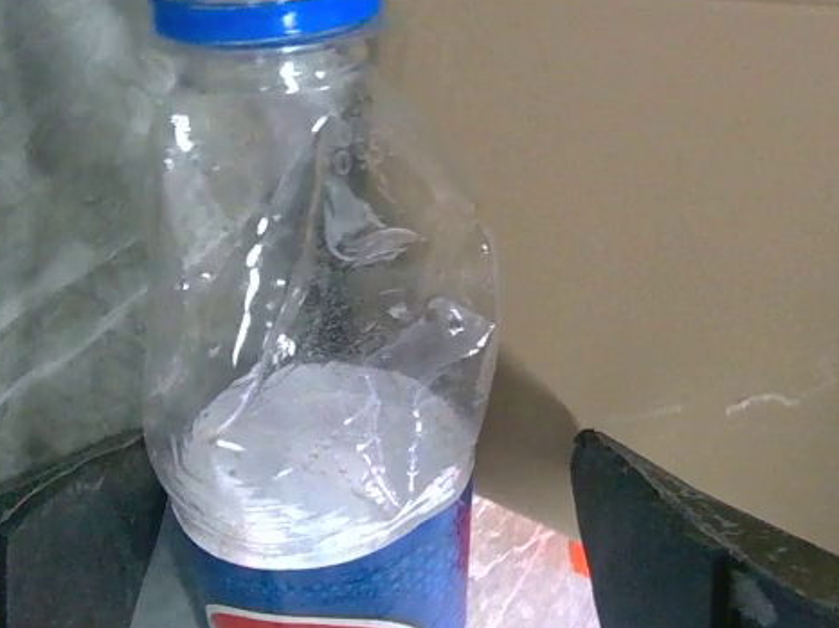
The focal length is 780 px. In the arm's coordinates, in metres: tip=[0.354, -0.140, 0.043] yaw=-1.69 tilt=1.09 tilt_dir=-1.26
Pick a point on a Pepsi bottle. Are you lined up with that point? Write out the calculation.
Pepsi bottle: pixel (321, 252)
Spot straight below the gripper: (216, 391)
Gap right in the picture ≈ -0.021 m (as if seen from straight overhead; perspective puts the point's pixel right of the landing spot)
Gap up in the picture ≈ 0.048 m
Picture right, in the arm's axes = (cos(yaw), sin(yaw)) = (cos(-1.69), sin(-1.69)) = (-0.119, -0.993)
Picture up, in the arm's axes = (-sin(yaw), cos(yaw)) = (0.993, -0.119)
Move = gap right · picture right + gap up · picture up = -0.021 · (-0.119, -0.993) + 0.048 · (0.993, -0.119) = (0.050, 0.015) m
Target = tip + move = (0.354, -0.140) + (0.050, 0.015) = (0.404, -0.125) m
Distance to move = √(0.050² + 0.015²) = 0.052 m
Lined up (within 0.02 m)? 0.052 ≥ 0.02, so no
